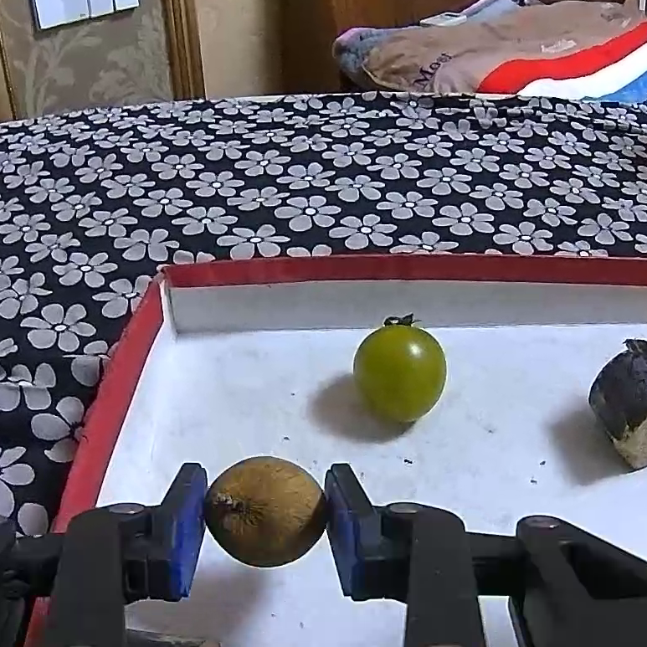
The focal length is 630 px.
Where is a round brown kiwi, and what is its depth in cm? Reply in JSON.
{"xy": [265, 510], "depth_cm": 13.7}
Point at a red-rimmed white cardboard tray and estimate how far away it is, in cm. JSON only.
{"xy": [473, 270], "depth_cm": 25.5}
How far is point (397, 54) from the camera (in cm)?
99.5
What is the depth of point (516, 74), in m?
0.927
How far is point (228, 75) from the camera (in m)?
1.115
